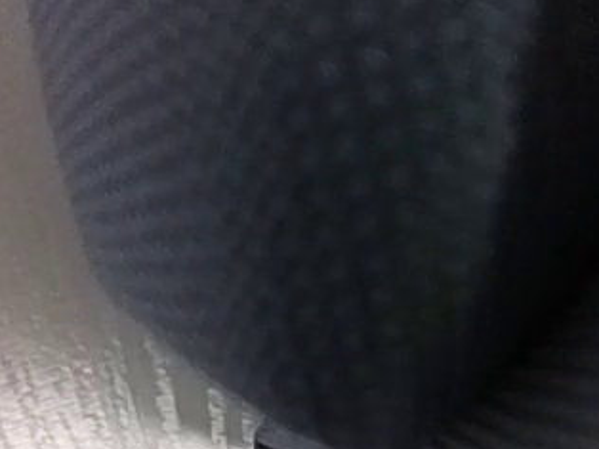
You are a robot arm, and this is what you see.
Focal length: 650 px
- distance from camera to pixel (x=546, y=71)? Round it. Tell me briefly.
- Maybe 0.04 m.
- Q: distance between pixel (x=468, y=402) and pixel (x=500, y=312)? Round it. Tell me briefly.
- I'd say 0.01 m.
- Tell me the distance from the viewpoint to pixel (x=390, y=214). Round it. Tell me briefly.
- 0.04 m from the camera.
